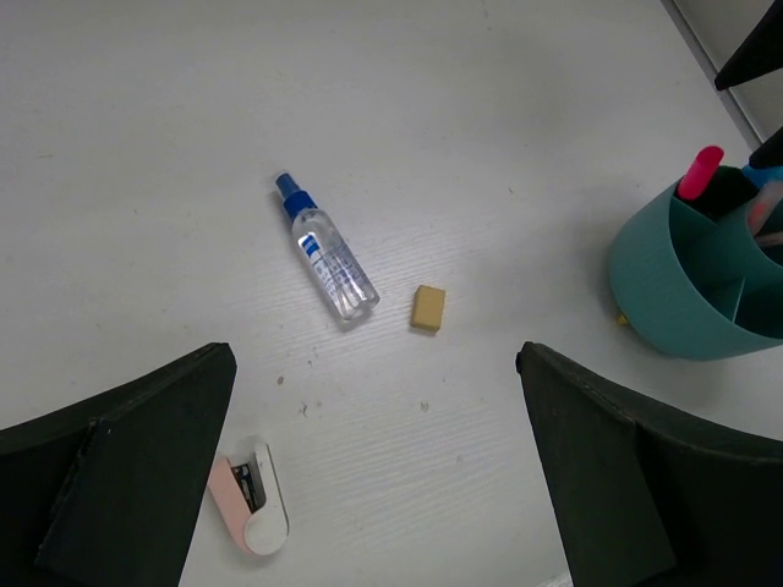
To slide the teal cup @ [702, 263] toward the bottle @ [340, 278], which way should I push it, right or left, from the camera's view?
left

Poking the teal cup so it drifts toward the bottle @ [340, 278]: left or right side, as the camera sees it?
right

